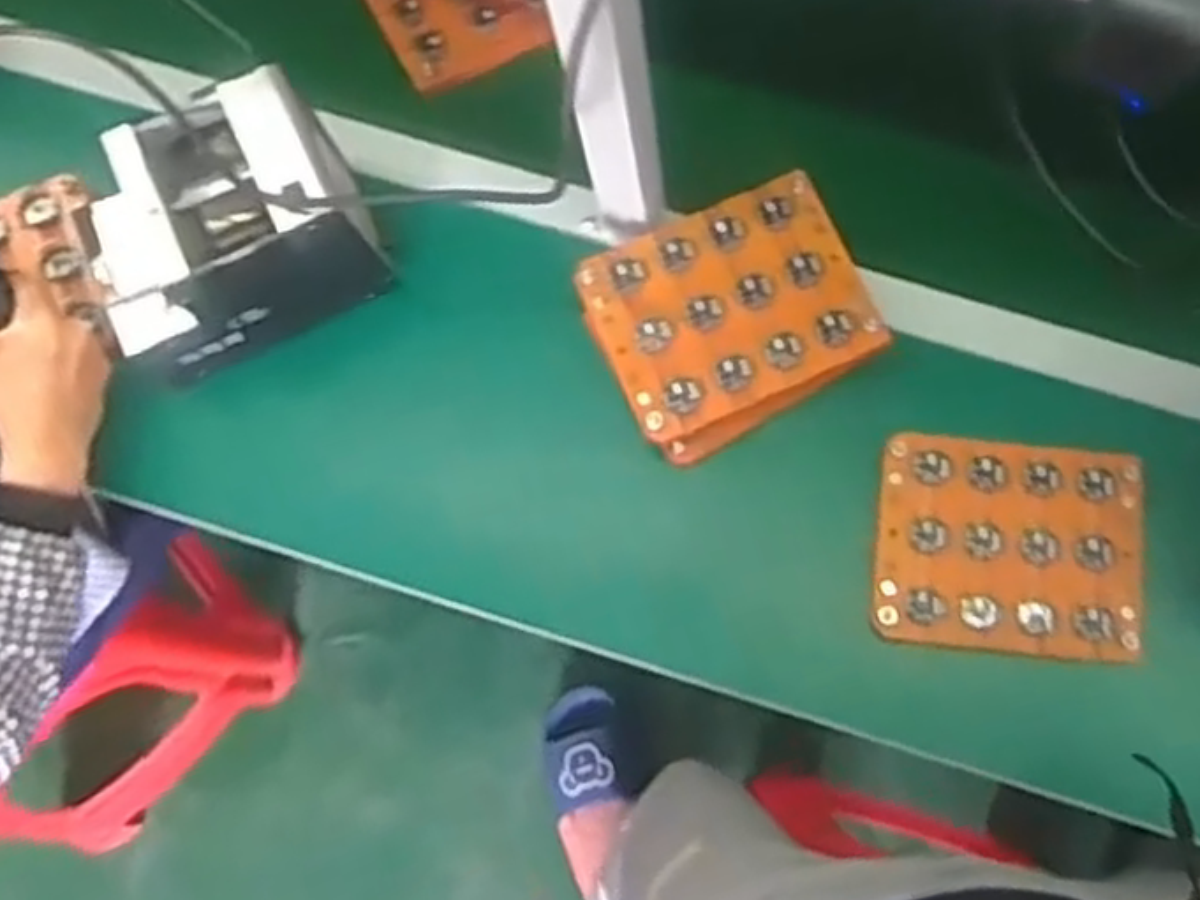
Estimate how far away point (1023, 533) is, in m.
0.851
